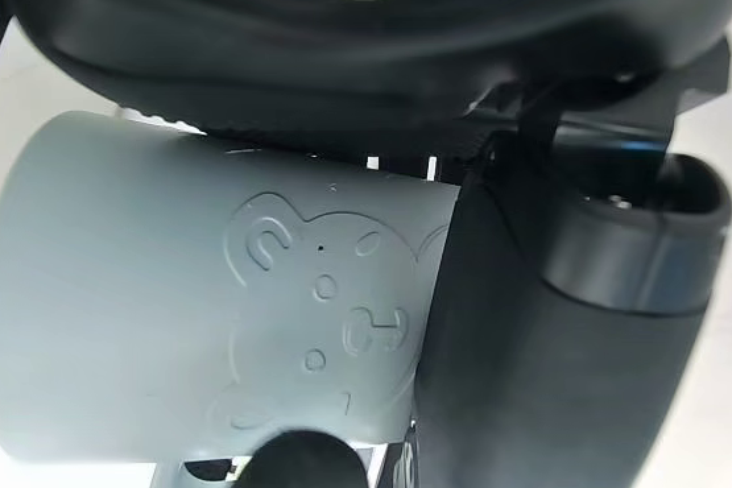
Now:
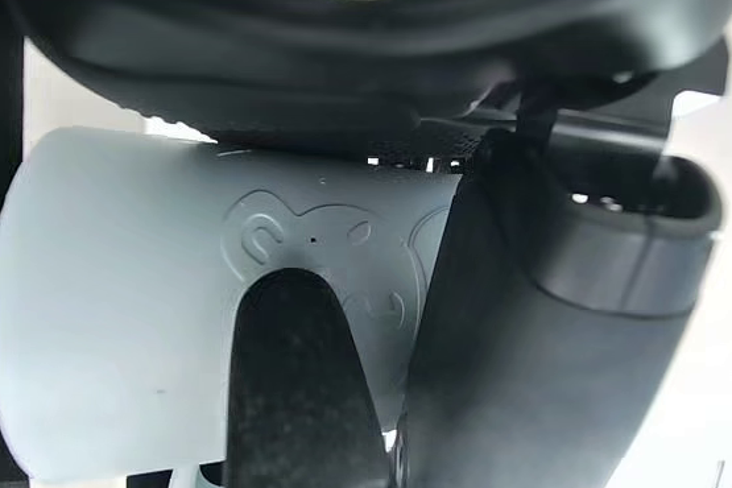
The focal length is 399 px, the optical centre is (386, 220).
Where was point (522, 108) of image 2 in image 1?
on the gripper
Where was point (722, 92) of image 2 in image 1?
on the gripper
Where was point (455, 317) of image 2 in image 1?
on the gripper
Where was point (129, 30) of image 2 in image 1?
on the gripper
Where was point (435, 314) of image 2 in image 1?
on the gripper
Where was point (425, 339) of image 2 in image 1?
on the gripper
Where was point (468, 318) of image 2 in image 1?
on the gripper
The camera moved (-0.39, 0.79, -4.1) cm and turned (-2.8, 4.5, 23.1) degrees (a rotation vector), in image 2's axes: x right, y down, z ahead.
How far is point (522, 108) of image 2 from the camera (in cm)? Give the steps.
Match in image 1: it moves with the camera, so can't triangulate
Depth by eye: about 6.2 cm
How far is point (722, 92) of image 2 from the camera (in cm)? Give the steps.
Match in image 1: it moves with the camera, so can't triangulate
Depth by eye: about 5.9 cm
